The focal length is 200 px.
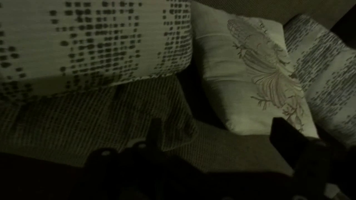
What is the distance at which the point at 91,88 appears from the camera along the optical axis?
257 mm

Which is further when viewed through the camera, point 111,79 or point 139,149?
point 111,79

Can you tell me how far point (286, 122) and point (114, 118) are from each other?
228 mm

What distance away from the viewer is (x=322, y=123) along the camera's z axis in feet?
2.363

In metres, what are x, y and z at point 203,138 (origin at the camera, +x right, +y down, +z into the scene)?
(0.048, 0.074, 0.407)

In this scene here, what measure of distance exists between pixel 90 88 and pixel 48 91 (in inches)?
1.96

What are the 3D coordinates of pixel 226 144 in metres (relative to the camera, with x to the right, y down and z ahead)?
(0.100, 0.092, 0.432)

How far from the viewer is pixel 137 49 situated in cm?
25.1

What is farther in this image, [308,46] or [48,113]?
[308,46]

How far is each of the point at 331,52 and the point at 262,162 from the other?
48.3 cm

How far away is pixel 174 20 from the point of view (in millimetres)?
261

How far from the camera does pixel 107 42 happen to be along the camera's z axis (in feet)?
0.716

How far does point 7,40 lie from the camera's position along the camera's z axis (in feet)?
0.536

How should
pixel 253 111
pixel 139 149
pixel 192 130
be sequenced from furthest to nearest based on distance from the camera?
pixel 253 111
pixel 192 130
pixel 139 149

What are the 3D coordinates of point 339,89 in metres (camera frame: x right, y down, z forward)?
(0.528, -0.040, 0.673)

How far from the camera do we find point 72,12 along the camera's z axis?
18.0 centimetres

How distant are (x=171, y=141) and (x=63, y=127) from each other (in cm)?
15.0

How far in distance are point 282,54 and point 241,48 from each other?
20.5cm

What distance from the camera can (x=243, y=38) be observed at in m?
0.536

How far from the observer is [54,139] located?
27.5 centimetres

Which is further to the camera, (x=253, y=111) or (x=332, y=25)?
(x=332, y=25)

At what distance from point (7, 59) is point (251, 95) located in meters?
0.403

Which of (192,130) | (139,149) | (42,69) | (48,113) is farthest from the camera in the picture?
(192,130)
